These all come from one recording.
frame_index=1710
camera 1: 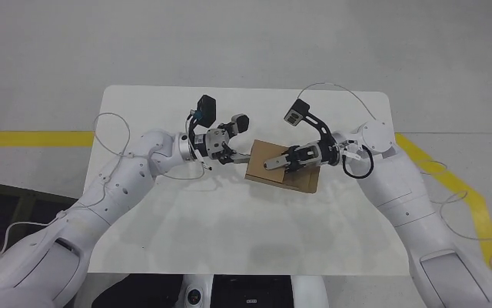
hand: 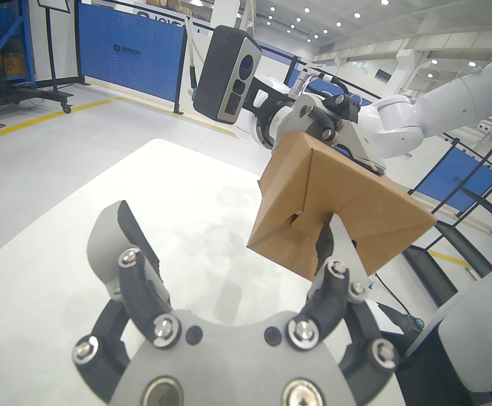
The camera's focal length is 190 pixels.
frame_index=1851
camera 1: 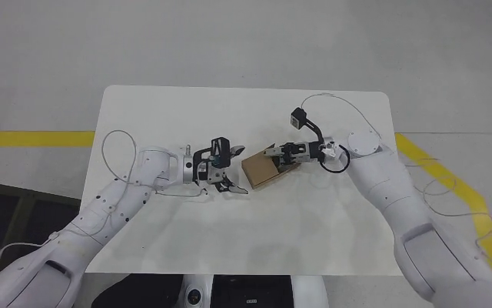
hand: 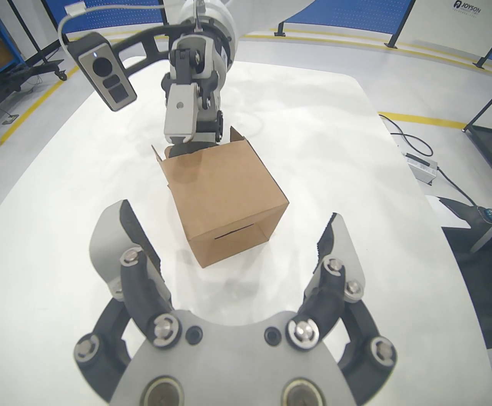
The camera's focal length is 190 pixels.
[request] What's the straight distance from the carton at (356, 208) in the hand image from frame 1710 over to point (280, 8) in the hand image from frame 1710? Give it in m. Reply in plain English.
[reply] The distance of the carton at (356, 208) in the hand image from frame 1710 from point (280, 8) in the hand image from frame 1710 is about 6.78 m.
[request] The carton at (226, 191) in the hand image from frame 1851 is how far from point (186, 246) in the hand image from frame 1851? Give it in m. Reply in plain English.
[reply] A string stretched from point (186, 246) in the hand image from frame 1851 to the carton at (226, 191) in the hand image from frame 1851 would measure 0.09 m.
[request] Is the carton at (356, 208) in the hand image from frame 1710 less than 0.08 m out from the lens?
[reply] no
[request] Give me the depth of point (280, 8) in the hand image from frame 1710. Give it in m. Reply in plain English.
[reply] The camera is separated from point (280, 8) in the hand image from frame 1710 by 4.40 m.
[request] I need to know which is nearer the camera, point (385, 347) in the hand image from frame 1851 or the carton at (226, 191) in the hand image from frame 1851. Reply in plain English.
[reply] Weighing point (385, 347) in the hand image from frame 1851 against the carton at (226, 191) in the hand image from frame 1851 for camera distance, the nearer is point (385, 347) in the hand image from frame 1851.
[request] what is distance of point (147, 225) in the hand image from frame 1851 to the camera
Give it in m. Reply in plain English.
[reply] The range from the camera to point (147, 225) in the hand image from frame 1851 is 0.21 m.
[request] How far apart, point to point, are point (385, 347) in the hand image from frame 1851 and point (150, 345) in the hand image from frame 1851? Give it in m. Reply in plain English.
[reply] As the crow flies, point (385, 347) in the hand image from frame 1851 to point (150, 345) in the hand image from frame 1851 is 0.08 m.
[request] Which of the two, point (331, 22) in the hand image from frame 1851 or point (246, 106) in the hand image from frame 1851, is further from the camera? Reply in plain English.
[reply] Looking at point (331, 22) in the hand image from frame 1851 and point (246, 106) in the hand image from frame 1851, the one further back is point (331, 22) in the hand image from frame 1851.
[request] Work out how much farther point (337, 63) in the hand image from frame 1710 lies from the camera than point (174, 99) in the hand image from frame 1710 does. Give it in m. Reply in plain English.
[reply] From the camera, point (337, 63) in the hand image from frame 1710 is more distant than point (174, 99) in the hand image from frame 1710 by 1.96 m.
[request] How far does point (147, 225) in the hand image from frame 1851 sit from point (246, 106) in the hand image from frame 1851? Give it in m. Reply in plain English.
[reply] Straight-line distance, point (246, 106) in the hand image from frame 1851 to point (147, 225) in the hand image from frame 1851: 0.28 m.
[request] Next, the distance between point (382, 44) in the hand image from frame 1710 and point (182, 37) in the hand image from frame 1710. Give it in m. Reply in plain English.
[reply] A straight line from point (382, 44) in the hand image from frame 1710 to point (182, 37) in the hand image from frame 1710 would be 4.75 m long.
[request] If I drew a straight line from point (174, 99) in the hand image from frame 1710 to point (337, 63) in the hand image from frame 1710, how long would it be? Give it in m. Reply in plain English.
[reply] Taking depth into account, point (174, 99) in the hand image from frame 1710 and point (337, 63) in the hand image from frame 1710 are 4.65 m apart.
